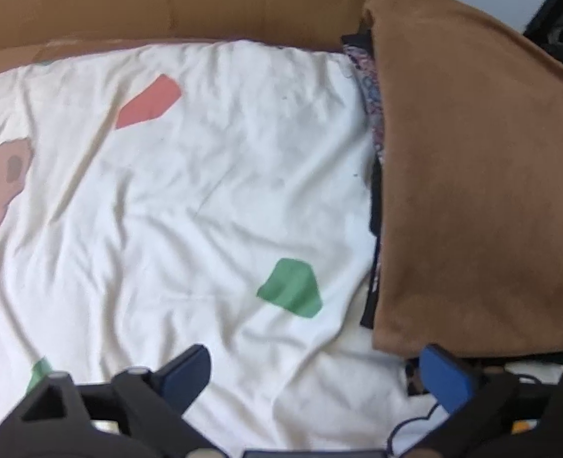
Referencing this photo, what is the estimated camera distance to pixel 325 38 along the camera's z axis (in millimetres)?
424

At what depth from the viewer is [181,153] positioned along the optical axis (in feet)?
1.12

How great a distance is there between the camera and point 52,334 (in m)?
0.25

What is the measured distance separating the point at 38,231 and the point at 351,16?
0.42m

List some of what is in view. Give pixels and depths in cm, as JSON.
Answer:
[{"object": "cream printed bedsheet", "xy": [159, 190], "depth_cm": 32.3}, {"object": "folded brown garment", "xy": [483, 190], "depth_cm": 23.2}]

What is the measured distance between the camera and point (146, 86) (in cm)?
38.0

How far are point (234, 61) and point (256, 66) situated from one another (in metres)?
0.03

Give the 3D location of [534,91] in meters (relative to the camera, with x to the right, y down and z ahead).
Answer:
(0.249, -0.147, 0.281)

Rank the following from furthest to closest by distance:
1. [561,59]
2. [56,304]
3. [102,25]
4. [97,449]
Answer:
[102,25], [561,59], [56,304], [97,449]

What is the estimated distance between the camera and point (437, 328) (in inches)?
8.97

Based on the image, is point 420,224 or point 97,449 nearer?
point 97,449

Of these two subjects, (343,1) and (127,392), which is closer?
(127,392)

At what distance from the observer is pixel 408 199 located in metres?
0.23

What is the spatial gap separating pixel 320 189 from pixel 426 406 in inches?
8.45

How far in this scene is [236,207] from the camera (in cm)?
32.2

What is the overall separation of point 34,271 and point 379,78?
334 mm

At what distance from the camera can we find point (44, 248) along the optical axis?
0.29 meters

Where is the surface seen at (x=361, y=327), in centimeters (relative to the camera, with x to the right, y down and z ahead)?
(6.4, 7.9, 28.0)
